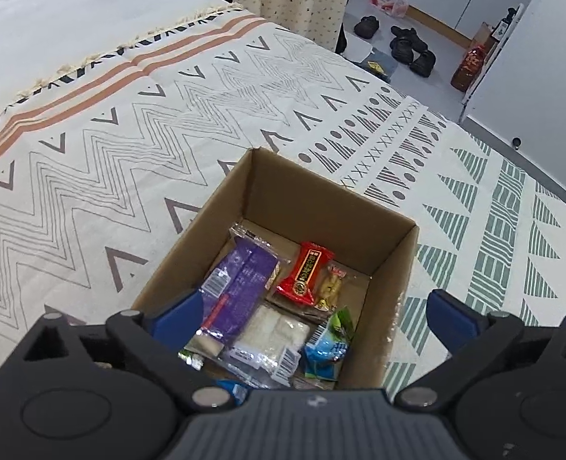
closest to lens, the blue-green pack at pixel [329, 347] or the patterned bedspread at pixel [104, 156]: blue-green pack
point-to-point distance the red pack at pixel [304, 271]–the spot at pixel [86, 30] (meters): 0.600
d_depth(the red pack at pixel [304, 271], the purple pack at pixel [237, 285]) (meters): 0.041
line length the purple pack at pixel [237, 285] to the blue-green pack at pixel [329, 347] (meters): 0.086
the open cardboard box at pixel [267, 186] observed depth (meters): 0.308
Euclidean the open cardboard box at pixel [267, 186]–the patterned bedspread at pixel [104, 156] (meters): 0.211
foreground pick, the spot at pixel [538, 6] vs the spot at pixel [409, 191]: spot at pixel [409, 191]
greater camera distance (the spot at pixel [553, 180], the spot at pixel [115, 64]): spot at pixel [553, 180]
